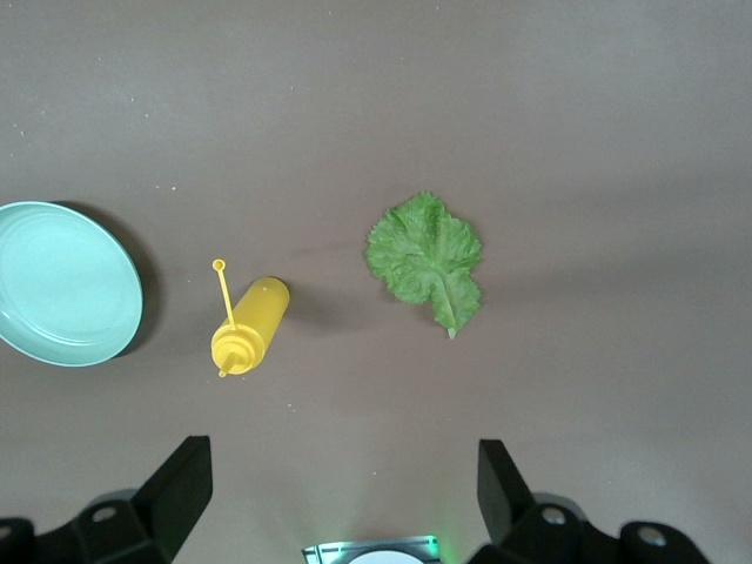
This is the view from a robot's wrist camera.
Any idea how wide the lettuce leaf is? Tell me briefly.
Width-wise, the lettuce leaf comes in at 5.8 inches.
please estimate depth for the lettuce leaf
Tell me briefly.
The camera sees the lettuce leaf at a depth of 19.7 inches.
